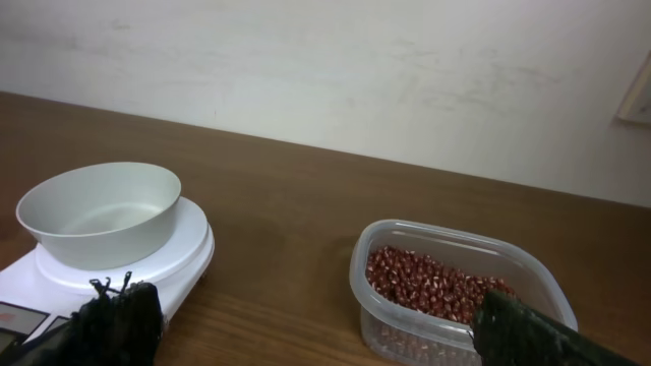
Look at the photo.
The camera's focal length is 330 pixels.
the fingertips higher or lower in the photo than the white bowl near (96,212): lower
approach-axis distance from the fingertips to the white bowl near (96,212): 208 mm
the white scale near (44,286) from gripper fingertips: 291 mm
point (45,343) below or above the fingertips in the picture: below
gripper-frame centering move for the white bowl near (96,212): left 226 mm / down 91 mm
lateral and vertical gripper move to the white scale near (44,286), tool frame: left 229 mm / down 118 mm
